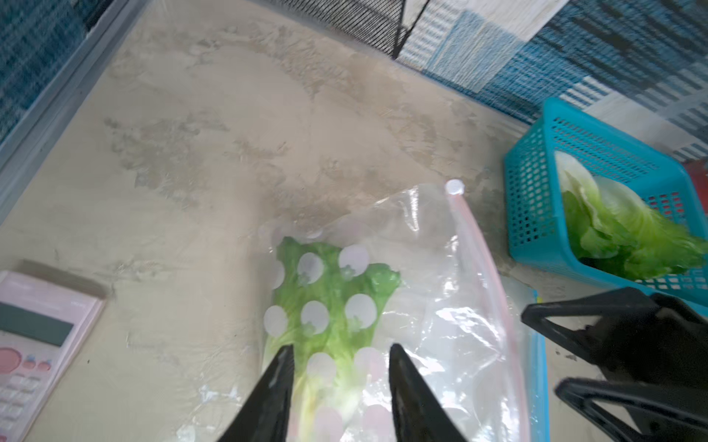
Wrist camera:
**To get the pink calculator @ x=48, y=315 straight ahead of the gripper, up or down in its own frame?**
Down

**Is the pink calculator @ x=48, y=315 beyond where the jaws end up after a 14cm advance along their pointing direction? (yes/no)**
No

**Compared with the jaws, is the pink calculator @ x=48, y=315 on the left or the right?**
Left

